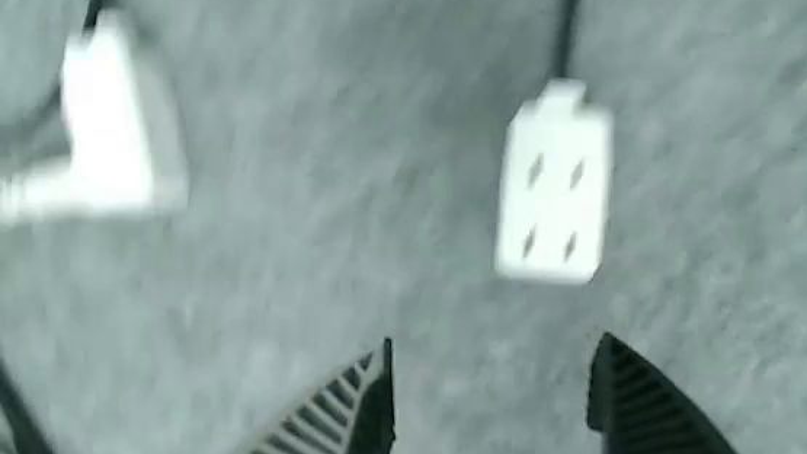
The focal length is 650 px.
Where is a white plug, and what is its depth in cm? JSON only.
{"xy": [109, 136], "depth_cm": 19.2}
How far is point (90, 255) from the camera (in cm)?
22.7
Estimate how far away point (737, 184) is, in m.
0.204
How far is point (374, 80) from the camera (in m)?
0.211
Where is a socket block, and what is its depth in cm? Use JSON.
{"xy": [554, 188], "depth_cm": 19.0}
